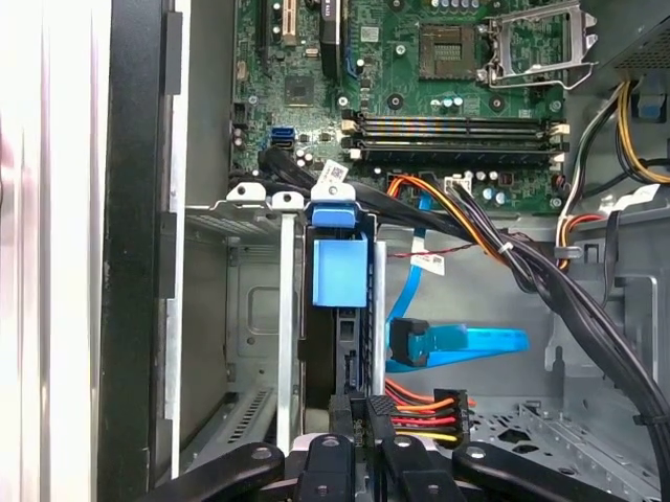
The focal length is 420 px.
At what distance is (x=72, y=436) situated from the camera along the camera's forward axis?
0.322m

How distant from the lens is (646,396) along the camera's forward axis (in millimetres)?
187

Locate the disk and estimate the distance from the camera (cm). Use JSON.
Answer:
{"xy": [341, 274], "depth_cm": 16.2}

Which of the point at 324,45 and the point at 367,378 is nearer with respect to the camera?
the point at 367,378

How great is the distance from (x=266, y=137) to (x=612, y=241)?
9.19 inches

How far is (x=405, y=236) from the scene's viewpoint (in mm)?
312

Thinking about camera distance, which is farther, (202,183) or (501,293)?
(501,293)

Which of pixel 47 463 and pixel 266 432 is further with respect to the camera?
pixel 47 463

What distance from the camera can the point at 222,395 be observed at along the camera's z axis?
295 millimetres

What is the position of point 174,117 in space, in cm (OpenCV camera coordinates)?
(-5.9, -5.1, 15.4)

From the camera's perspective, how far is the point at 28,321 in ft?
1.065

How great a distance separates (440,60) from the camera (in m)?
0.305

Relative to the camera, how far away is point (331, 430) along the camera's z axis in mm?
133

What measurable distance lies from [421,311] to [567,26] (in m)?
0.229

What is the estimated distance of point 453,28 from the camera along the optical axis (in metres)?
0.305

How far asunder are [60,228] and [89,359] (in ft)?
0.348

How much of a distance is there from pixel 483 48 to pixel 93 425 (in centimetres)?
41.5

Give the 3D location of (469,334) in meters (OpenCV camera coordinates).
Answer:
(0.068, 0.039, 0.206)
